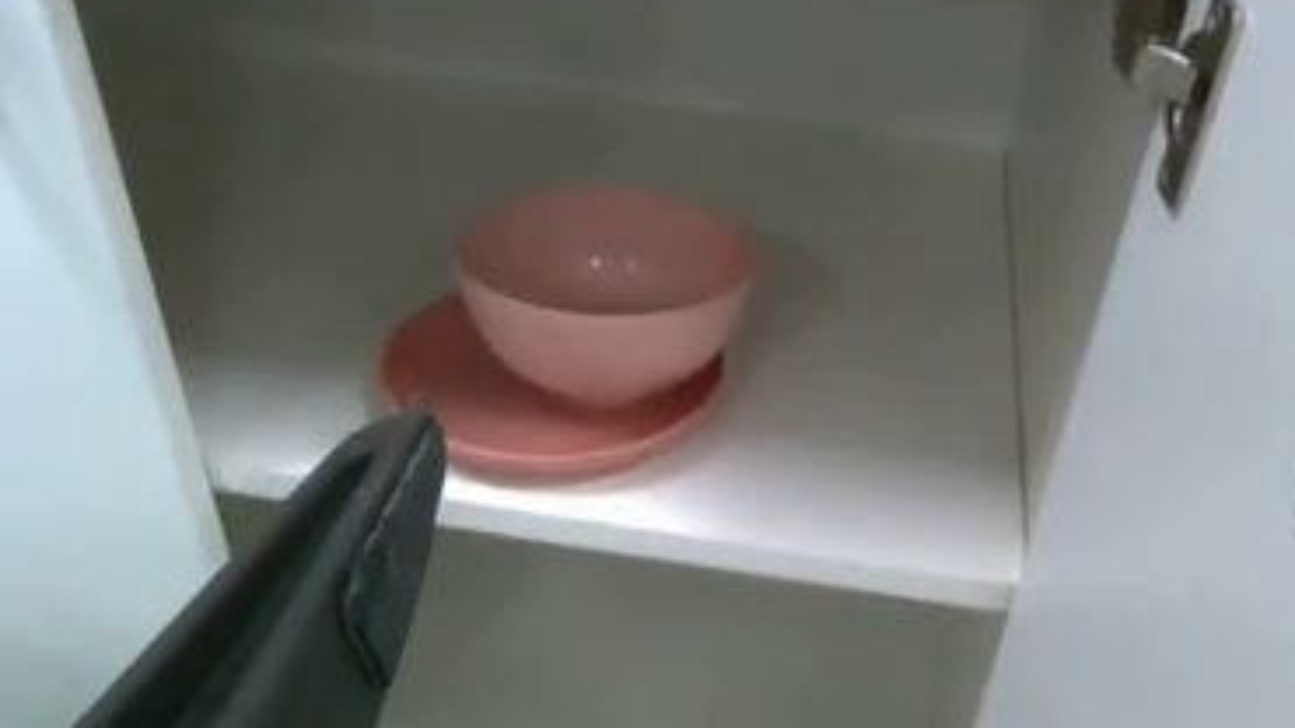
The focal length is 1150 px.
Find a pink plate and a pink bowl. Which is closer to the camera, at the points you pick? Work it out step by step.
Pink plate: pixel (519, 435), depth ≈ 52.3 cm
Pink bowl: pixel (596, 267), depth ≈ 60.3 cm
Depths: 52.3 < 60.3
Closer to the camera: pink plate
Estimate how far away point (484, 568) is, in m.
0.832
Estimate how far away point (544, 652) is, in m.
0.787
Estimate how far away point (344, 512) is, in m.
0.109
